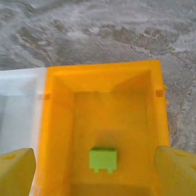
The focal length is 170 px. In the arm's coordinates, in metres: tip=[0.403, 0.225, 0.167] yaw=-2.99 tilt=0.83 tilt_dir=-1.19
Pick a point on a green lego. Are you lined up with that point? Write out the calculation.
Green lego: pixel (103, 159)
Going straight down, the gripper lands at: (117, 154)
Offset right in the picture ≈ -0.016 m
Offset up in the picture ≈ -0.006 m
Picture right, in the arm's axes = (cos(yaw), sin(yaw)) = (cos(-2.99), sin(-2.99)) = (-0.989, -0.151)
Picture up, in the arm's axes = (-sin(yaw), cos(yaw)) = (0.151, -0.989)
Move = offset right × picture right + offset up × picture up = -0.016 × (-0.989, -0.151) + (-0.006) × (0.151, -0.989) = (0.015, 0.008) m
New position = tip + move = (0.403, 0.225) + (0.015, 0.008) = (0.418, 0.233) m
Distance to move = √(0.015² + 0.008²) = 0.017 m
Lined up (within 0.02 m)? 0.017 < 0.02, so yes
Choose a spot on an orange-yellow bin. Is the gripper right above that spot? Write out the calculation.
Orange-yellow bin: pixel (159, 108)
Going straight down, the gripper lands at: (117, 154)
Offset right in the picture ≈ 0.044 m
Offset up in the picture ≈ 0.039 m
Picture right, in the arm's axes = (cos(yaw), sin(yaw)) = (cos(-2.99), sin(-2.99)) = (-0.989, -0.151)
Picture up, in the arm's axes = (-sin(yaw), cos(yaw)) = (0.151, -0.989)
Move = offset right × picture right + offset up × picture up = 0.044 × (-0.989, -0.151) + 0.039 × (0.151, -0.989) = (-0.038, -0.045) m
New position = tip + move = (0.403, 0.225) + (-0.038, -0.045) = (0.365, 0.180) m
Distance to move = √((-0.038)² + (-0.045)²) = 0.059 m
Lined up (within 0.02 m)? 0.059 ≥ 0.02, so no
